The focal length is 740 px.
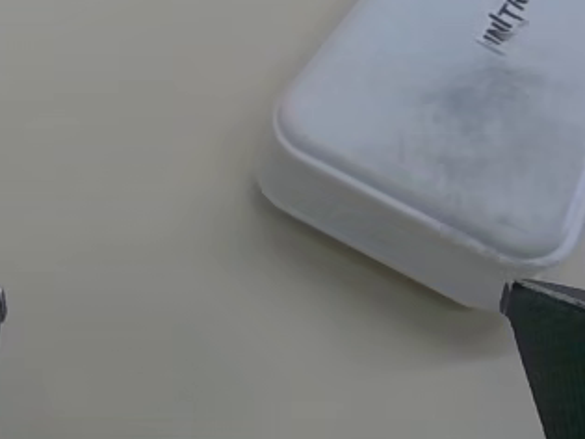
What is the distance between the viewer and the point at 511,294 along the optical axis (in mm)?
109

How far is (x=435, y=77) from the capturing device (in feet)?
0.68

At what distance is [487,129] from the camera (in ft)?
0.65

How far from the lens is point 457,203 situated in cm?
18.2

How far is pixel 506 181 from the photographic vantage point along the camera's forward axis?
189 millimetres

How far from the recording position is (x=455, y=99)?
203 millimetres

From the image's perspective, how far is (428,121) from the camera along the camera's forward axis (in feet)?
0.64

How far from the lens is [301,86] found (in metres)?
0.20

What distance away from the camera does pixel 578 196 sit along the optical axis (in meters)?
0.19

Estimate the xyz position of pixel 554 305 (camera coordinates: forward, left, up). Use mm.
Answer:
(97, -32, -11)

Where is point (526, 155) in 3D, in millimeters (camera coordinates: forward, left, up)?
(196, -58, 16)
